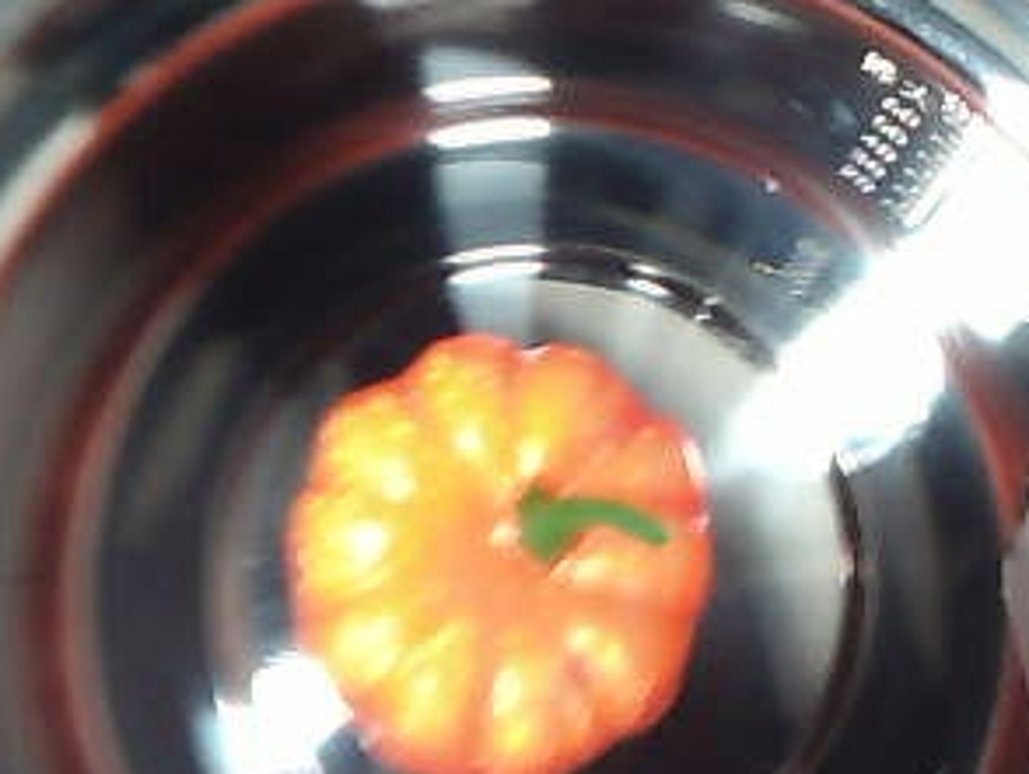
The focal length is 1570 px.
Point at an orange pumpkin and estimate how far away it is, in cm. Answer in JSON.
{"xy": [495, 520], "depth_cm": 26.4}
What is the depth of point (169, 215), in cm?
29.6
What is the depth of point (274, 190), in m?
0.311
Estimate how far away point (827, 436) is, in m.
0.342
